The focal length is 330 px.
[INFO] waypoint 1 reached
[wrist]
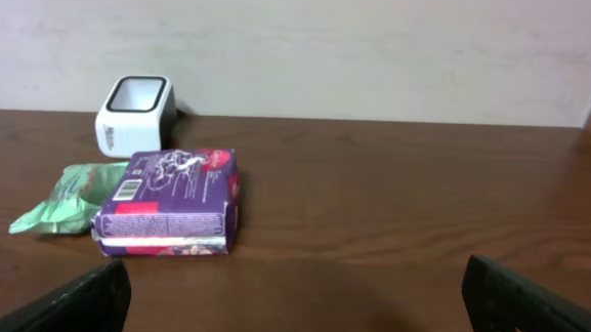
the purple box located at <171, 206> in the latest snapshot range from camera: 29.4 cm
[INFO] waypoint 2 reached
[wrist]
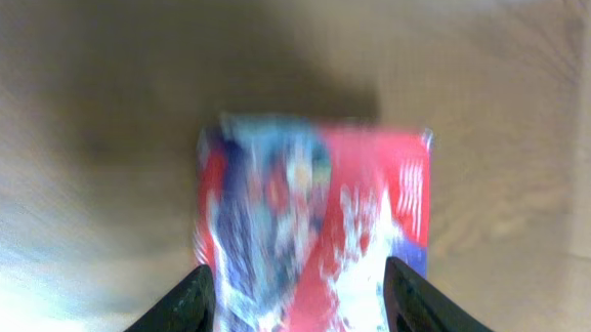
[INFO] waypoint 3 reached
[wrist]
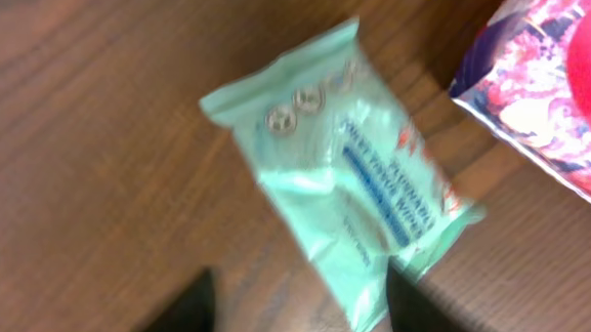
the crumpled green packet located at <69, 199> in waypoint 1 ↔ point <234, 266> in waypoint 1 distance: 17.5 cm
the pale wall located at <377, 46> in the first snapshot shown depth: 54.7 cm
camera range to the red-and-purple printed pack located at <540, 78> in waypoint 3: 11.6 cm
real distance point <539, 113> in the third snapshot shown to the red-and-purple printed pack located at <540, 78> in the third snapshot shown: 1.2 cm
